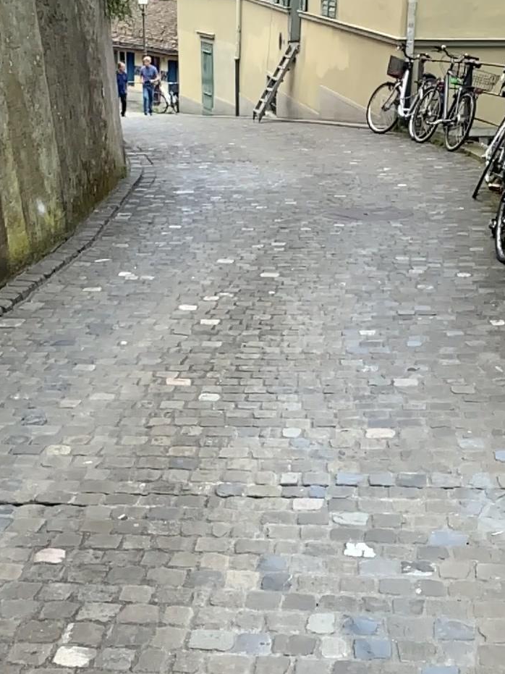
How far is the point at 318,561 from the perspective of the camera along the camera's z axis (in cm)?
314

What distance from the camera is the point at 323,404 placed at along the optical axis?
4.37m

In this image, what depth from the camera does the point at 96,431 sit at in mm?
4143

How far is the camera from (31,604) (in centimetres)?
293

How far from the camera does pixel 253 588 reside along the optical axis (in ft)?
9.85

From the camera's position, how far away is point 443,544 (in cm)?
322

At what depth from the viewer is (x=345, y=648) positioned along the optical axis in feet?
8.91

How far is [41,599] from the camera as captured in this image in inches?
116
